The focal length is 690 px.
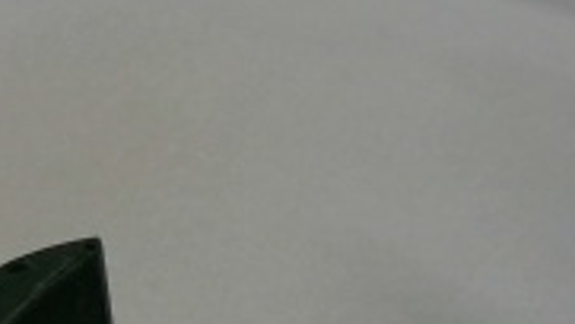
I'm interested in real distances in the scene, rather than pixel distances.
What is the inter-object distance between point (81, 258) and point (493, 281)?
10.2 centimetres

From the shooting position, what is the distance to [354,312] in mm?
164

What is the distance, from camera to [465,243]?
166 millimetres

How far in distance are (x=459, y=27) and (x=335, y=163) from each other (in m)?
0.064

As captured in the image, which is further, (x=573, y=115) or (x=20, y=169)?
(x=20, y=169)

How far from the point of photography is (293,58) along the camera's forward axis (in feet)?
0.777

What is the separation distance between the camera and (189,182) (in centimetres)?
21.4

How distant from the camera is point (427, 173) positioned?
0.185 m

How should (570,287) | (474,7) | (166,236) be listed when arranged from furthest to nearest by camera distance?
1. (474,7)
2. (166,236)
3. (570,287)

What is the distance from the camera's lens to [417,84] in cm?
20.9

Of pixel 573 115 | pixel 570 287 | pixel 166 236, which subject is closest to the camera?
pixel 570 287

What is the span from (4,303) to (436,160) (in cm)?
13.2

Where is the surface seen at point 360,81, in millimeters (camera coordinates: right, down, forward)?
(24, -25, 219)

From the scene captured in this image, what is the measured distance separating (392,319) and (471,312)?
0.061ft

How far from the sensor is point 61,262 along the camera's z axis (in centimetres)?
8.6

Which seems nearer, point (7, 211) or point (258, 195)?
point (258, 195)

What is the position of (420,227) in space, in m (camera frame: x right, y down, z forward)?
(0.034, 0.017, 0.174)

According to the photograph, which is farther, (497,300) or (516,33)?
(516,33)

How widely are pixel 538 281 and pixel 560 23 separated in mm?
93

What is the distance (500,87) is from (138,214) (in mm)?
113

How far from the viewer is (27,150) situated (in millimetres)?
250

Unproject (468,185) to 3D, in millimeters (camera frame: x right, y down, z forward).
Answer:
(48, 6, 177)

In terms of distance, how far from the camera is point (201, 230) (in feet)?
0.652
